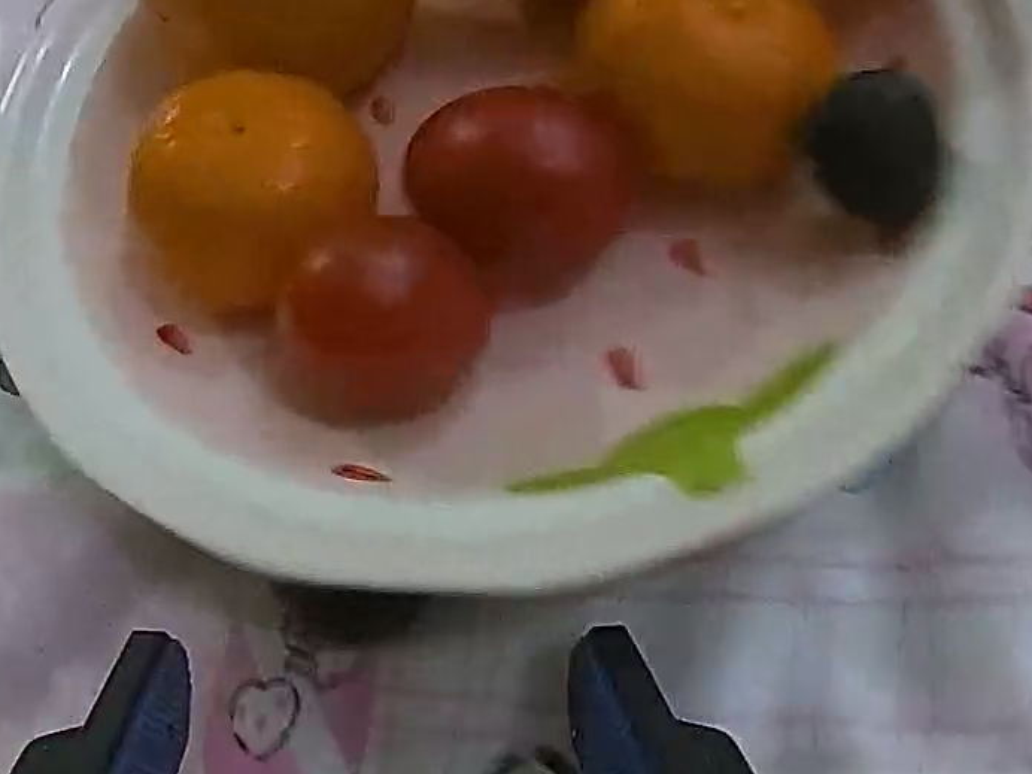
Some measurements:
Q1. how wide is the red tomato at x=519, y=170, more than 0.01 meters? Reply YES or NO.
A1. YES

